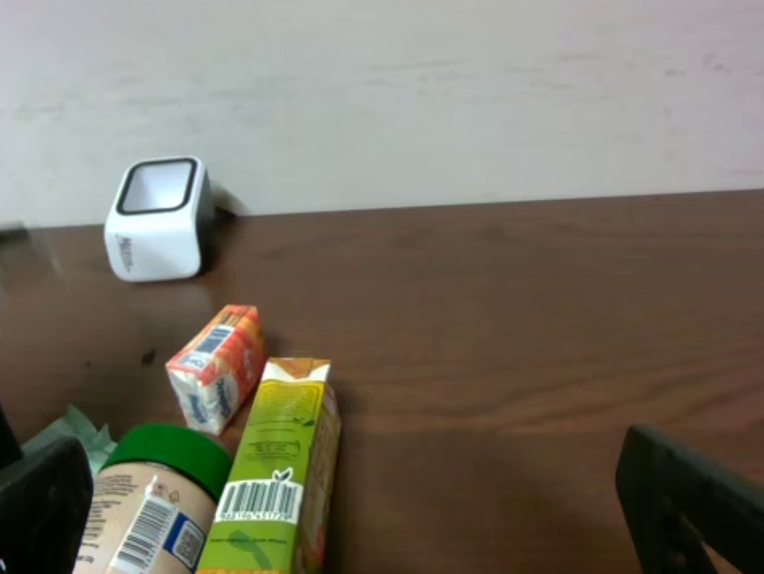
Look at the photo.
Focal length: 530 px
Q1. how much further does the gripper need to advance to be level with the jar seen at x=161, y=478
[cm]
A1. 9.8 cm

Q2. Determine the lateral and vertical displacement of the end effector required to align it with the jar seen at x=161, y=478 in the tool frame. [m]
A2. left by 0.079 m and down by 0.096 m

